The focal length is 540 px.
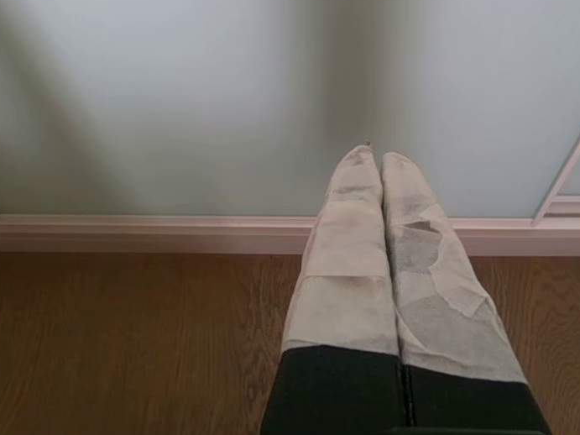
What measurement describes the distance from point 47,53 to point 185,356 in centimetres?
44.6

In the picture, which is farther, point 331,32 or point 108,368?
point 108,368

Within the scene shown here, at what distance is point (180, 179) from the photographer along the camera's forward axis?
745 mm

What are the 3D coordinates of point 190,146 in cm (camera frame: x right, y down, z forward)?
(-12.1, -8.8, 68.2)

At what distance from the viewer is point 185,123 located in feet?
2.13

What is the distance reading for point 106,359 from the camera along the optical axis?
0.81m

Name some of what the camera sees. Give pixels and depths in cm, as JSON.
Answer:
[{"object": "brown wood-grain floor", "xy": [39, 356], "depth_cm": 81.2}]

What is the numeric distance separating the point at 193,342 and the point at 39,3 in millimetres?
491

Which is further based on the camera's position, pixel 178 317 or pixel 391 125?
pixel 178 317

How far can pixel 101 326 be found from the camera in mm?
832

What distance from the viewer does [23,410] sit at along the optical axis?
0.77 m

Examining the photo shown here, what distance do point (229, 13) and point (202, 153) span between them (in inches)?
8.64

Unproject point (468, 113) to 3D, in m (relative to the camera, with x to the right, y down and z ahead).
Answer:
(0.204, -0.118, 0.605)

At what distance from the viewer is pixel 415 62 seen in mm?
547

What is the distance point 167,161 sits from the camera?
712 mm

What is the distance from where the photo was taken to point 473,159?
67.2cm

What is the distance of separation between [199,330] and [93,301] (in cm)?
17.2

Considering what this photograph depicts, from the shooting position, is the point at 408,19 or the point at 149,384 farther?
the point at 149,384
